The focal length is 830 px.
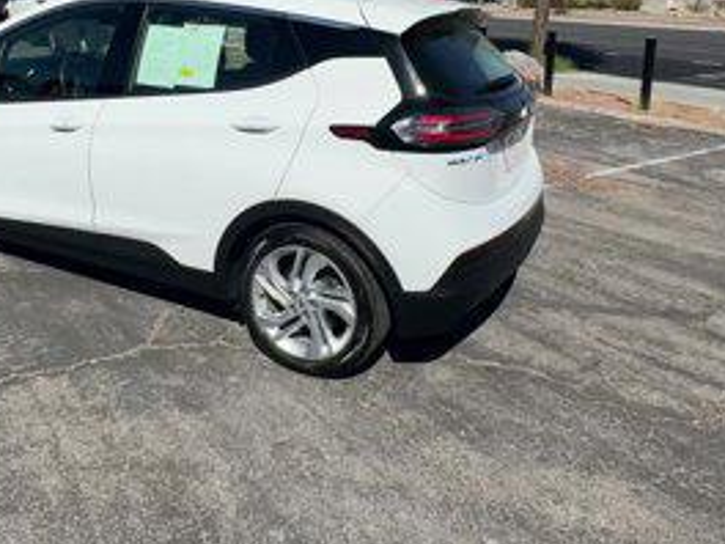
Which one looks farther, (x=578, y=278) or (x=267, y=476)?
(x=578, y=278)

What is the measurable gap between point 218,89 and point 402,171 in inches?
37.8

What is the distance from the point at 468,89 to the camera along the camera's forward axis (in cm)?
359

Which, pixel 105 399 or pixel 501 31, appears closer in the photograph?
pixel 105 399

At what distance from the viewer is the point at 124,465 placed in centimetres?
313

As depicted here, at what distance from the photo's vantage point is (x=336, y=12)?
350 centimetres

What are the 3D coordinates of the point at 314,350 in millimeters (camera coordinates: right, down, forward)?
(-228, 328, 3784)

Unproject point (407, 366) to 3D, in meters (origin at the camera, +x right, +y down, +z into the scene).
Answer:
(0.19, 0.41, 3.97)

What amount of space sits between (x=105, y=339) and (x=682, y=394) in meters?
2.64

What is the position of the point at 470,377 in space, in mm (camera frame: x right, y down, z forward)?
(466, 446, 3928)

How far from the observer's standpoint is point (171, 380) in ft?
12.2

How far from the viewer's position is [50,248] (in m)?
4.37

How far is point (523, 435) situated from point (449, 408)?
0.32 m

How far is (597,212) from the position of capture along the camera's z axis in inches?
260

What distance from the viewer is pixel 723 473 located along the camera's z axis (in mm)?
3402

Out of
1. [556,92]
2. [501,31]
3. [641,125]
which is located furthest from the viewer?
[501,31]

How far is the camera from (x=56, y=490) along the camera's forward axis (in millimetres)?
2964

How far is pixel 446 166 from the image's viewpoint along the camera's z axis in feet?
11.1

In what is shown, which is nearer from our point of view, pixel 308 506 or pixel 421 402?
pixel 308 506

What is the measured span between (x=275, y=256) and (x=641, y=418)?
165 cm

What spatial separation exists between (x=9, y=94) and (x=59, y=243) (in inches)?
34.3

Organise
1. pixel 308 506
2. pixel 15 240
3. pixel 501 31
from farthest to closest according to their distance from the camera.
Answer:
pixel 501 31, pixel 15 240, pixel 308 506

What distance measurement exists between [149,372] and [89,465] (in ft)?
2.31
